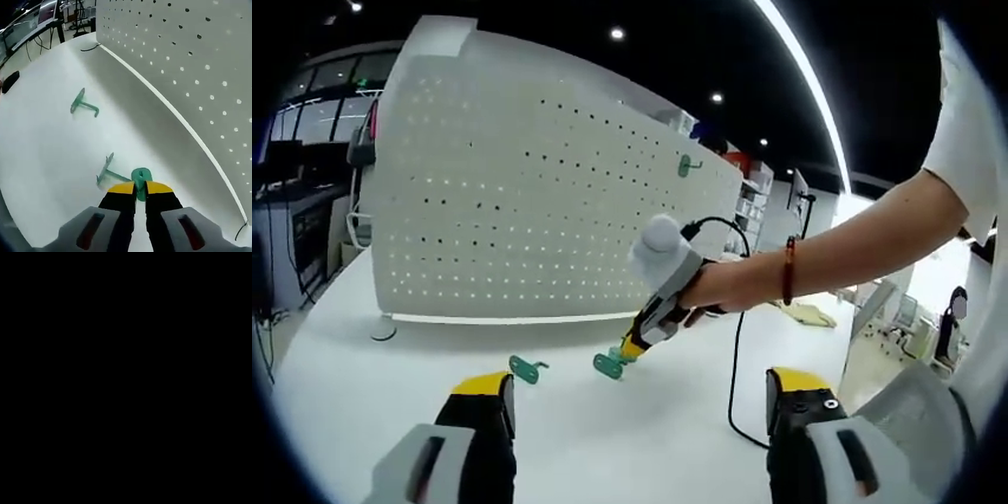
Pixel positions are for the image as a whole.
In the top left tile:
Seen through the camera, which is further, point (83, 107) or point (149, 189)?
point (83, 107)

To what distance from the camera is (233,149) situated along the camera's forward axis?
0.307 ft

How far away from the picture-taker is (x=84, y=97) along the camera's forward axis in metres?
0.180

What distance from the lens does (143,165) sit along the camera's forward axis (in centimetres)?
13.7

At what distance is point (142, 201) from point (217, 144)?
133 millimetres

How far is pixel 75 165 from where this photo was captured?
133 mm

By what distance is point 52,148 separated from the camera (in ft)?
0.459

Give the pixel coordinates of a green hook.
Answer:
[140,180]

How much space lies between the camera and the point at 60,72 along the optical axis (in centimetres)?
21.3

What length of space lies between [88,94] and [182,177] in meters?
0.200

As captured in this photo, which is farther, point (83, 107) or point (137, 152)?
point (83, 107)

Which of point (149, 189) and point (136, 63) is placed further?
point (136, 63)

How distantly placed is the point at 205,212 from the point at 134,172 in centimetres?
14.2

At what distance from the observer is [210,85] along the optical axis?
3.64 inches

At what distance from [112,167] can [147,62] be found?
16.9 cm

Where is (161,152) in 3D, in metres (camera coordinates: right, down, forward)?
(0.049, 0.037, 0.145)

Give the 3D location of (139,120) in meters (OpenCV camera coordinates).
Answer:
(0.020, -0.007, 0.164)

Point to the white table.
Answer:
[43,152]

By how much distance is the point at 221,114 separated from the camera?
0.095 m

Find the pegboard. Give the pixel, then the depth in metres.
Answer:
[223, 79], 0.073 metres
